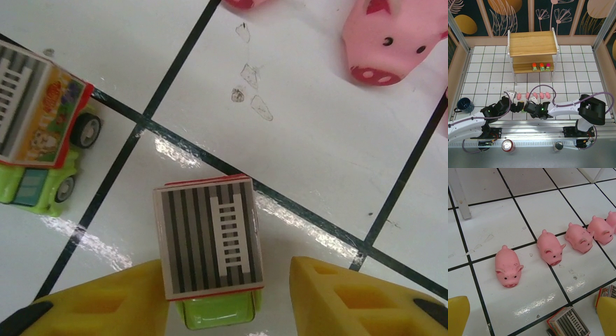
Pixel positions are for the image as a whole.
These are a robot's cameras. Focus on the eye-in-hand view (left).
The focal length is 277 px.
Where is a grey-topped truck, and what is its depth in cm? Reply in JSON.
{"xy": [209, 238], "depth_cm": 7.0}
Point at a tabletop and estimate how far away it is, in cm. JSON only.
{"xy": [315, 140], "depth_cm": 10.9}
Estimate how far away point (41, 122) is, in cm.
7.5
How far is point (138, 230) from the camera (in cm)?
10.6
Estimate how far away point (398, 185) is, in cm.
10.9
